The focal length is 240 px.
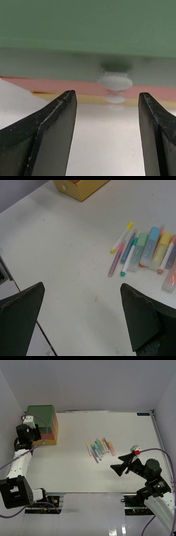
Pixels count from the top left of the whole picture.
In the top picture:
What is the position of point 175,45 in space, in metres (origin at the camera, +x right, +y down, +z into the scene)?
(0.042, -0.020, 0.111)

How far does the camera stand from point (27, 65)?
0.15 metres

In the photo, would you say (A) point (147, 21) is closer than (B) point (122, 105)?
Yes

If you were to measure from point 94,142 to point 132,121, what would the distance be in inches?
2.24

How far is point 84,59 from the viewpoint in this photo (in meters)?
0.13

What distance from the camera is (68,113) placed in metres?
0.14

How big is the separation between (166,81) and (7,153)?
119 millimetres

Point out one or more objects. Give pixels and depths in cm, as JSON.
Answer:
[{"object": "orange-red drawer", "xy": [169, 88], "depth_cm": 18.3}]

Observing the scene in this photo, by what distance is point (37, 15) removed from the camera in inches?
4.78

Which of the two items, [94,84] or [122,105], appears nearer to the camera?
[94,84]

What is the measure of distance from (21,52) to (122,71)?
57mm

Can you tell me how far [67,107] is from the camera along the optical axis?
0.13 meters

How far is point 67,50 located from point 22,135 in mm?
48

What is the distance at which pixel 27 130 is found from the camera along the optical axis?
3.51 inches

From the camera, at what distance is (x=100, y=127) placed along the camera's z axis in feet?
1.07

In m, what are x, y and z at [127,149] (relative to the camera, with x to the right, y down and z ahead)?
(0.052, 0.080, 0.318)

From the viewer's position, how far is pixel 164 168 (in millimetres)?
72

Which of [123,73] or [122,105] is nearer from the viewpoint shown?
[123,73]
